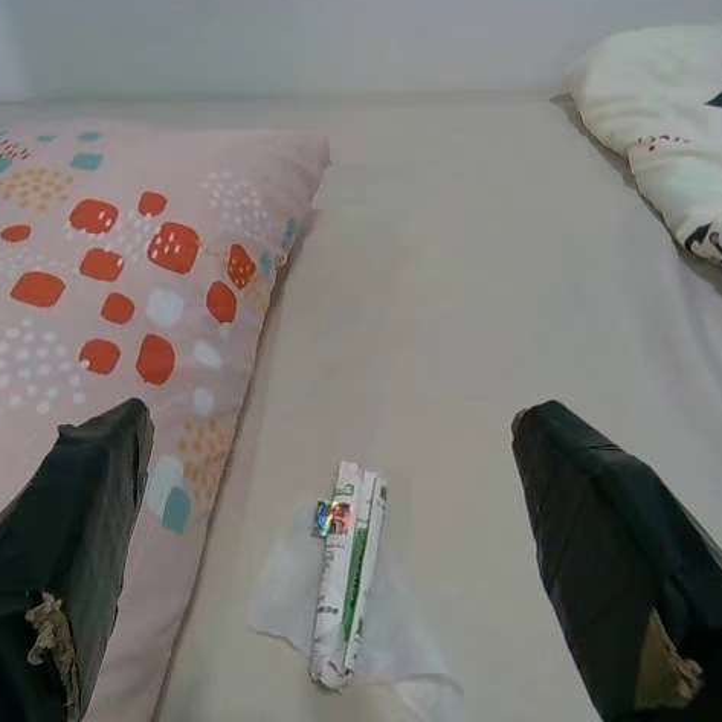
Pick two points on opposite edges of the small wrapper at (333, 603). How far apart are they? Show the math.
Real size: about 14.4 cm
Endpoints: (319, 683), (359, 466)
Apparent size = sqrt((359 - 319)^2 + (683 - 466)^2) = 221 px
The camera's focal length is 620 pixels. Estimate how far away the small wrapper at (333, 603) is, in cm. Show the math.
Distance = focal length * real size / apparent size = 620 * 14.4 / 221 = 40.4 cm
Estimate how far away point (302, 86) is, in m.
0.889
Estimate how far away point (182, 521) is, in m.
0.347
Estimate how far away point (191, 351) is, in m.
0.396
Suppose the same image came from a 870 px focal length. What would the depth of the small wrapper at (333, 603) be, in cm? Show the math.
Distance = focal length * real size / apparent size = 870 * 14.4 / 221 = 56.7 cm
